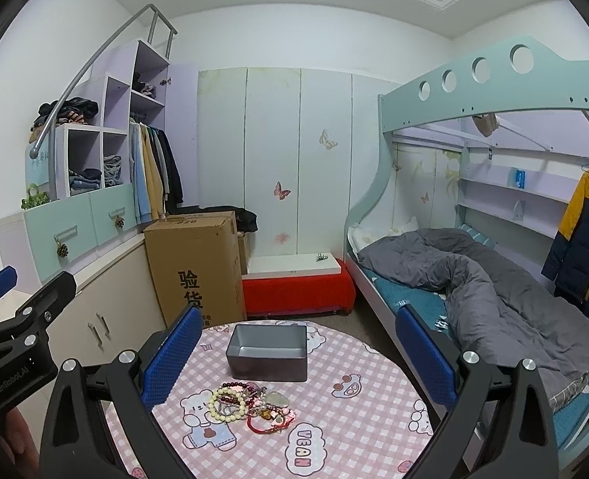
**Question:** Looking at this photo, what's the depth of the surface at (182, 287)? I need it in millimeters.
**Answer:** I'd say 1121 mm.

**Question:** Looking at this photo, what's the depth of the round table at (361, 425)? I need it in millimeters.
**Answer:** I'd say 285 mm.

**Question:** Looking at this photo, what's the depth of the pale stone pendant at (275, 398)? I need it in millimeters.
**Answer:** I'd say 344 mm.

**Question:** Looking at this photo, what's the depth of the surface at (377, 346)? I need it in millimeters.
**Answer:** I'd say 1355 mm.

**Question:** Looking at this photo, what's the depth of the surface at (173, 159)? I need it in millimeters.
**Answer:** I'd say 1410 mm.

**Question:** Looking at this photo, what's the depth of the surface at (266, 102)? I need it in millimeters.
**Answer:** I'd say 1526 mm.

